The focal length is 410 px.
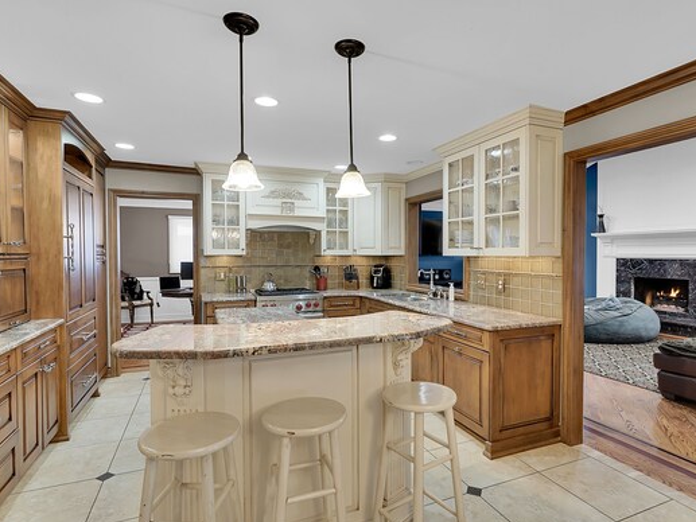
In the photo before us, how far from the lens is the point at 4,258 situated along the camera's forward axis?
2.72 meters

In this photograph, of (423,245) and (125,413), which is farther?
(423,245)

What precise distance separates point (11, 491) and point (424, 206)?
25.5 ft

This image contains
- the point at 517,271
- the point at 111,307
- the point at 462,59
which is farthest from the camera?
the point at 111,307

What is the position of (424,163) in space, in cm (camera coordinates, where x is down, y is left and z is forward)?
(-111, -88, 463)

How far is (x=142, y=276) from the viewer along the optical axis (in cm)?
845

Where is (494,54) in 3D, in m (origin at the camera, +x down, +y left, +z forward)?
(-1.08, -0.77, 2.12)

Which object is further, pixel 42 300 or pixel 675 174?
pixel 675 174

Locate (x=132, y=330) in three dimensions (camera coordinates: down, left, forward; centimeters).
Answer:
(124, 383, 743)

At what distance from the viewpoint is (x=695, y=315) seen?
6.29 metres

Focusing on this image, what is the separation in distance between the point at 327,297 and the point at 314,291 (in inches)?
15.5

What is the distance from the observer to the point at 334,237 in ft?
17.8

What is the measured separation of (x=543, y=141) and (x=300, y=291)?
3269 mm

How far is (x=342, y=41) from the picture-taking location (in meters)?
2.01

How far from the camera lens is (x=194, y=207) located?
5.13 metres

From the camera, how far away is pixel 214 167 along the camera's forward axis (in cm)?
475

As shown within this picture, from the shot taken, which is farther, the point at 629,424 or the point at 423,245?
the point at 423,245

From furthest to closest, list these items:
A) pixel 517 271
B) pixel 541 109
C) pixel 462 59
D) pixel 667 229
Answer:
pixel 667 229
pixel 517 271
pixel 541 109
pixel 462 59

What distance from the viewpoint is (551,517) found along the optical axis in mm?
2136

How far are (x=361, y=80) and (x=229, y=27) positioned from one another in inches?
33.4

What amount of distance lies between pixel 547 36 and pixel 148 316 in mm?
8345

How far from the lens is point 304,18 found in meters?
1.83

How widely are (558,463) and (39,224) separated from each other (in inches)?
161
